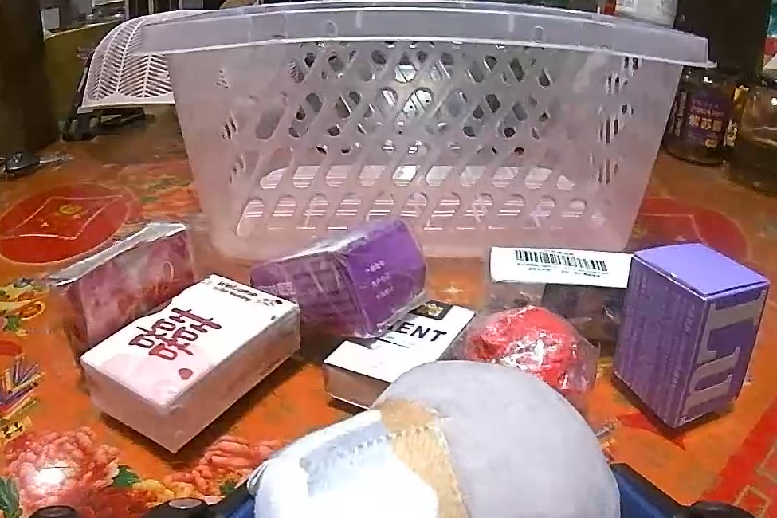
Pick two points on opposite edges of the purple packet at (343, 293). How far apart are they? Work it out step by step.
Actual size ≈ 3.7 cm
Edges: (326, 241), (359, 338)
Size in pixels = sqrt((359 - 326)^2 + (338 - 241)^2) = 102 px
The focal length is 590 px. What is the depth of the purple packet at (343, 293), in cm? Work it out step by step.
Distance = focal length * actual size / size in pixels = 590 * 3.7 / 102 = 21.4 cm
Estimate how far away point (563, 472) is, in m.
0.110
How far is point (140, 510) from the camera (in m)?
0.168
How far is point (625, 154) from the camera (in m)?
0.283
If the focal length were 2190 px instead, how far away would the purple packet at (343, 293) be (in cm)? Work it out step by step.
Distance = focal length * actual size / size in pixels = 2190 * 3.7 / 102 = 79.4 cm
